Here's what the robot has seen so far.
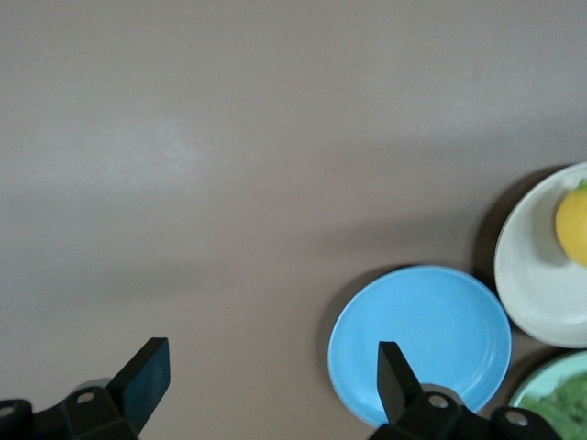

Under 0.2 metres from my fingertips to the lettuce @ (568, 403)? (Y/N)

N

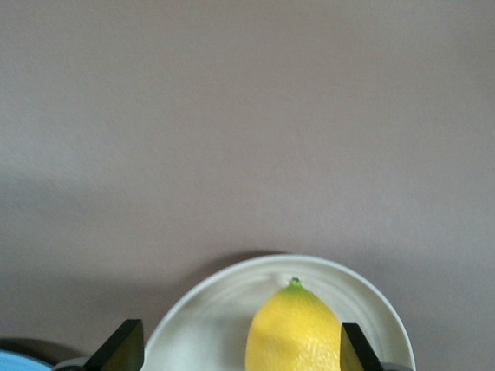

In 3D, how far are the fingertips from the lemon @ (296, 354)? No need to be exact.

0.03 metres

